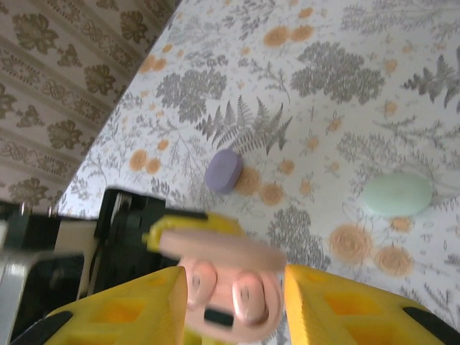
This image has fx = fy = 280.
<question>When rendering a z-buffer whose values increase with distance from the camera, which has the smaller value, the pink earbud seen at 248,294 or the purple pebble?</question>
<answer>the pink earbud</answer>
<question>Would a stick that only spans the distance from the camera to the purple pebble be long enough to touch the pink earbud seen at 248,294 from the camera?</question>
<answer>yes</answer>
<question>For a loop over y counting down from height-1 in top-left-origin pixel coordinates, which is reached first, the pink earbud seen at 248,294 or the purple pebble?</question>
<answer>the pink earbud</answer>
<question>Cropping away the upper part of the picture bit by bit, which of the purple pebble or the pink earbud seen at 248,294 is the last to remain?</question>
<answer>the pink earbud</answer>
